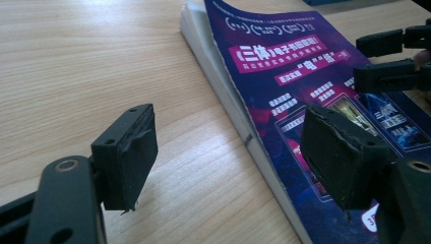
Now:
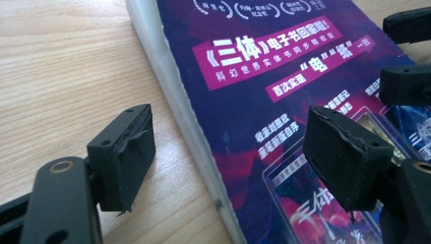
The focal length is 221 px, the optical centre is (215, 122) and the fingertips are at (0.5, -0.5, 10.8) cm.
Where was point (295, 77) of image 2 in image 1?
[294, 72]
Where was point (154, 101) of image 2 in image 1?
[199, 82]
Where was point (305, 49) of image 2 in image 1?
[301, 55]
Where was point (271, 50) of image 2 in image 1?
[276, 55]
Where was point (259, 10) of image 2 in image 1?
[268, 30]
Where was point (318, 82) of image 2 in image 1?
[310, 76]
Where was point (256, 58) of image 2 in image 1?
[267, 59]
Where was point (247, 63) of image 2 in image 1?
[261, 61]
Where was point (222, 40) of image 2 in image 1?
[245, 46]
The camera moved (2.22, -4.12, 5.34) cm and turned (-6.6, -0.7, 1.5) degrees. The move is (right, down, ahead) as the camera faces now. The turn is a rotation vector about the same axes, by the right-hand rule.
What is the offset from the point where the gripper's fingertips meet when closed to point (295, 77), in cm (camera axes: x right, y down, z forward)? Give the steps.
Same point in image 1: (294, 72)
Lens distortion: small
Without the rotation = (294, 72) rotated by (6.6, 0.7, -1.5) degrees = (298, 42)
Shift in y = 42 - 77 = -35 px
Pixels from centre = 42 - 122 = -80 px
Depth = (focal length * move down - pixels from centre * move ahead) / shift = (221 * (-4.12) - (-80) * 5.34) / (-35) = (-910.52 - (-427.2)) / (-35) = -483.32 / (-35) = 13.8 cm
Right of the camera = (x - centre x) * depth / focal length = (295 - 215) * 13.8 / 221 = 5.0 cm
Down from the camera = (y - centre y) * depth / focal length = (77 - 122) * 13.8 / 221 = -2.8 cm
Offset = (right, down, depth) - fingertips = (5.0, -2.8, 13.8) - (0.5, -0.5, 10.8) = (4.5, -2.3, 3.0) cm
Between the fingers? no
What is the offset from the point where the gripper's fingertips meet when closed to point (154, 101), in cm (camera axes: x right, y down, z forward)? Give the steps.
Same point in image 1: (199, 82)
Lens distortion: small
Without the rotation = (199, 82) rotated by (6.6, 0.7, -1.5) degrees = (200, 55)
Shift in x = 200 - 154 = 46 px
Pixels from centre = 200 - 215 = -15 px
Depth = (focal length * move right - pixels from centre * move ahead) / shift = (221 * 2.22 - (-15) * 5.34) / 46 = (490.62 - (-80.1)) / 46 = 570.72 / 46 = 12.4 cm
Right of the camera = (x - centre x) * depth / focal length = (154 - 215) * 12.4 / 221 = -3.4 cm
Down from the camera = (y - centre y) * depth / focal length = (101 - 122) * 12.4 / 221 = -1.2 cm
Offset = (right, down, depth) - fingertips = (-3.4, -1.2, 12.4) - (0.5, -0.5, 10.8) = (-3.9, -0.7, 1.6) cm
Between the fingers? no
